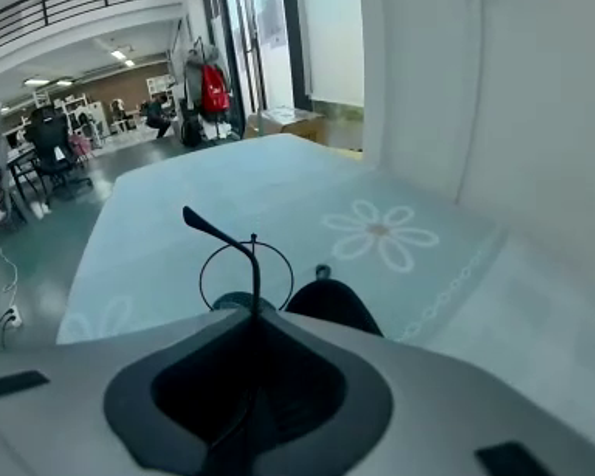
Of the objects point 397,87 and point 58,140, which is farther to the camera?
point 58,140

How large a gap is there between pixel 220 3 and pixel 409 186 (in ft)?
11.140

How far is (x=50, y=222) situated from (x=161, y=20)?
4.022 m

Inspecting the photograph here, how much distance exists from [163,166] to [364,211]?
0.589 metres

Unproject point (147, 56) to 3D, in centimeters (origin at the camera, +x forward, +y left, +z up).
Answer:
(339.8, 314.0, 382.9)

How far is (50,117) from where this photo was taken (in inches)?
61.63

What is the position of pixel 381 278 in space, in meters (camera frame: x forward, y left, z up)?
(0.261, -0.094, -0.046)

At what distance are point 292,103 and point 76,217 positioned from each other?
2.456 metres

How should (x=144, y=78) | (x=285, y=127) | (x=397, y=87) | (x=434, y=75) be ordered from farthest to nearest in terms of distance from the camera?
1. (x=144, y=78)
2. (x=285, y=127)
3. (x=397, y=87)
4. (x=434, y=75)

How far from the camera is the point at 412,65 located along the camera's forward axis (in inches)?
21.29

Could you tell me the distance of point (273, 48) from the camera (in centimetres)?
162.7

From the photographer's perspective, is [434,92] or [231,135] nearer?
[434,92]

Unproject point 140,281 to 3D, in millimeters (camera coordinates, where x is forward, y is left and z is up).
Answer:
(267, 203, -64)

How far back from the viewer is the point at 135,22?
8.028 ft

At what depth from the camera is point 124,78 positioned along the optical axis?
11.204ft

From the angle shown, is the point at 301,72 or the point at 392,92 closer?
the point at 392,92

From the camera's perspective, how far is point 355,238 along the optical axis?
31.8 centimetres

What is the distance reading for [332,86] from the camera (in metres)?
1.363

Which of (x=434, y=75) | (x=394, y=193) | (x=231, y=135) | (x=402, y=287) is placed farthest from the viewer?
(x=231, y=135)

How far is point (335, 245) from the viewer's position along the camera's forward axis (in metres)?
0.309

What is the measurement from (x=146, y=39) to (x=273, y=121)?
4651mm

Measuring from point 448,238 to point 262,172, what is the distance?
0.386m

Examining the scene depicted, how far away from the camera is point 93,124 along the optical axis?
3.404 metres
